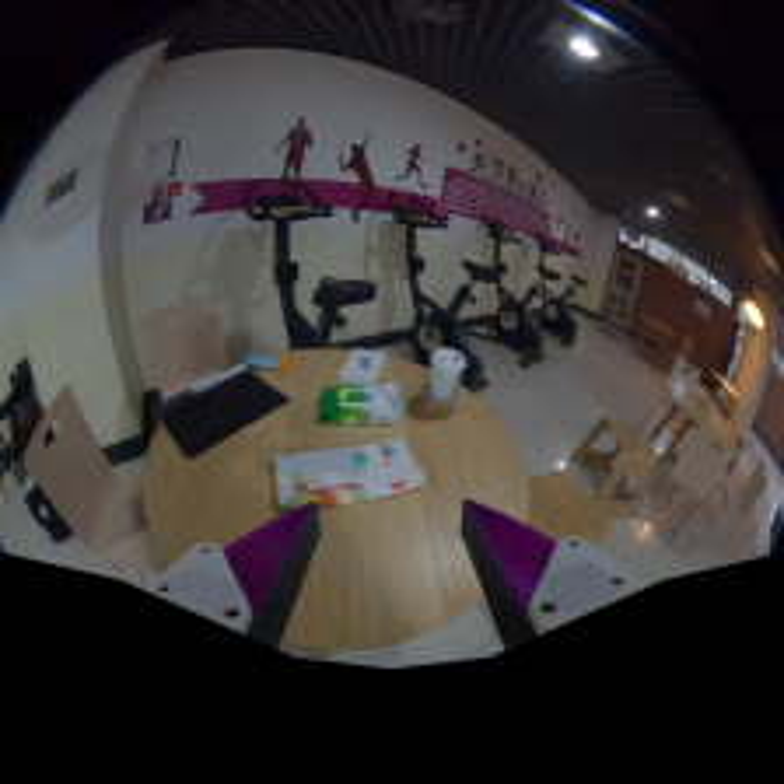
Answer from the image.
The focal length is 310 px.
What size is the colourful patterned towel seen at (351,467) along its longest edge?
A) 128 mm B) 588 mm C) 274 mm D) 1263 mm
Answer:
C) 274 mm
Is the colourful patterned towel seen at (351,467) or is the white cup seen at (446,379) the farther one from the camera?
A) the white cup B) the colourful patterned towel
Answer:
A) the white cup
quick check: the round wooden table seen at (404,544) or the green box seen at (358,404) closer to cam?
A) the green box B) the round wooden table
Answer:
B) the round wooden table
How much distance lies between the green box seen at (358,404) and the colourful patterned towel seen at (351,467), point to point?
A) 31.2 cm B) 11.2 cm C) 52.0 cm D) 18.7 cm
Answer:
D) 18.7 cm
